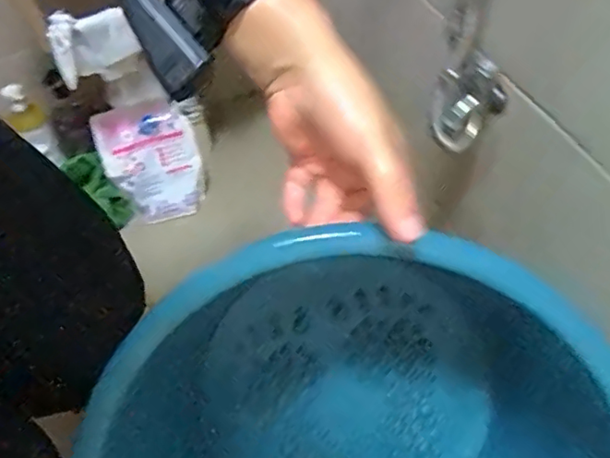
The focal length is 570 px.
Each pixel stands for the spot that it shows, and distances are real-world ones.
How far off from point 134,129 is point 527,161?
841 millimetres

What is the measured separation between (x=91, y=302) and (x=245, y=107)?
0.95m

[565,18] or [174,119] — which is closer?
[565,18]

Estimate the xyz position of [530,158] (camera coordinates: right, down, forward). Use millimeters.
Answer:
(224, -70, 566)

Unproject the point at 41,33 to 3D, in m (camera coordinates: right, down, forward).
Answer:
(-0.403, -0.298, 0.871)

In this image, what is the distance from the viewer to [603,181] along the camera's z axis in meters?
0.52

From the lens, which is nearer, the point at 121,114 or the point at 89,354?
the point at 89,354

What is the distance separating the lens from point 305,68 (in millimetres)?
322

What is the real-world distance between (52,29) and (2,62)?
325mm

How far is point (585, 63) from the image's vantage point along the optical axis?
52.6 centimetres

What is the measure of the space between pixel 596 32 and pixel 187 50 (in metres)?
0.37

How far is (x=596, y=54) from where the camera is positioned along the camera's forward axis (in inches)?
20.08

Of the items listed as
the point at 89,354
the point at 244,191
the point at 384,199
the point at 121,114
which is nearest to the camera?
the point at 384,199

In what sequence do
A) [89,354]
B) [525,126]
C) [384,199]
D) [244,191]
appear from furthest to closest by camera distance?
1. [244,191]
2. [525,126]
3. [89,354]
4. [384,199]

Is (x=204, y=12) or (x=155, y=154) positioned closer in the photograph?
(x=204, y=12)

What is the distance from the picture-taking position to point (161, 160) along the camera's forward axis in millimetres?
1201

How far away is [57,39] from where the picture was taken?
0.88 m

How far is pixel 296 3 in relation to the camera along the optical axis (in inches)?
12.56

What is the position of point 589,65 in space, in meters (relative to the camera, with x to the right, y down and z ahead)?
(0.261, -0.151, 0.524)

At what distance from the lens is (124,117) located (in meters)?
1.17

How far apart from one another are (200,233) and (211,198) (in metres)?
0.09

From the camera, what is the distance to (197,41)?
332mm
